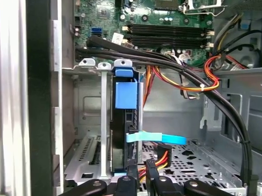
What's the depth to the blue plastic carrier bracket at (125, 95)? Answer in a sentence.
Along the camera's viewing axis, the blue plastic carrier bracket at (125, 95) is 17.2 cm out.

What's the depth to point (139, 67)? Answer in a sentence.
Along the camera's viewing axis, point (139, 67) is 32.1 cm out.

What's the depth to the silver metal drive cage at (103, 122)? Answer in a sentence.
Along the camera's viewing axis, the silver metal drive cage at (103, 122) is 17.5 cm out.

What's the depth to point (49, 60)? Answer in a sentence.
Along the camera's viewing axis, point (49, 60) is 14.7 cm out.

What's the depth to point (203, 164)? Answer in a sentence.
Along the camera's viewing axis, point (203, 164) is 25.5 cm out.

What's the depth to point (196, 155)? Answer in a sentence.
Along the camera's viewing axis, point (196, 155) is 28.8 cm out.

